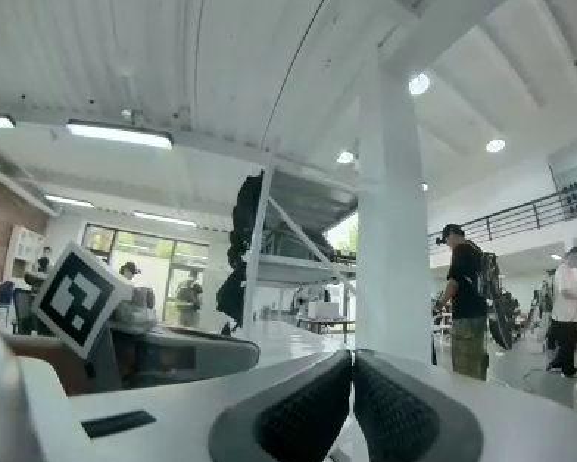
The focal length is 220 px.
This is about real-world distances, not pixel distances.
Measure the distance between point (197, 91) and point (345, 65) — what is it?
1.26 meters

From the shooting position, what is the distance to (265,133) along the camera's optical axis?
224.0cm

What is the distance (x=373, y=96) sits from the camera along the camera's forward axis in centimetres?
106.4

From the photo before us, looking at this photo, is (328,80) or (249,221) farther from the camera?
(328,80)

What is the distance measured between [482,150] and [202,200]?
782.1cm

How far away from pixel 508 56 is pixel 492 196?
397.3 centimetres

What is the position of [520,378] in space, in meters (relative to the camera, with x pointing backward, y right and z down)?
(-1.358, 2.568, 1.810)

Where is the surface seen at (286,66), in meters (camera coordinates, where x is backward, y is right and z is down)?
(-1.487, -0.080, -1.220)

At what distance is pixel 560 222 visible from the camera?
109.44 inches

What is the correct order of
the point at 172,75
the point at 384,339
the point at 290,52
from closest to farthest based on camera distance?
the point at 384,339, the point at 290,52, the point at 172,75

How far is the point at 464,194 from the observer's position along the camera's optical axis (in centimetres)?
570.5

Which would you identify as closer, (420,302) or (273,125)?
(420,302)

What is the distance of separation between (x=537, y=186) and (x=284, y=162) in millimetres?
7008

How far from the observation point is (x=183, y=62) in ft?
4.99

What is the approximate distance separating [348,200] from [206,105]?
165.2 cm

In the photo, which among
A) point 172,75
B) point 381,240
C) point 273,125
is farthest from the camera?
point 273,125

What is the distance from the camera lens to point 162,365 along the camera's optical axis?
0.525 ft

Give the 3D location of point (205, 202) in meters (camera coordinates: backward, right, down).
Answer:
(-4.194, -1.545, -0.523)

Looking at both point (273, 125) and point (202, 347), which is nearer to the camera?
point (202, 347)

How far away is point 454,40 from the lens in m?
0.77

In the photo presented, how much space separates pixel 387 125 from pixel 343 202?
0.50 metres

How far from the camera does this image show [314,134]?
2.15m

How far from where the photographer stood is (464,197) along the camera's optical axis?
5.69 metres
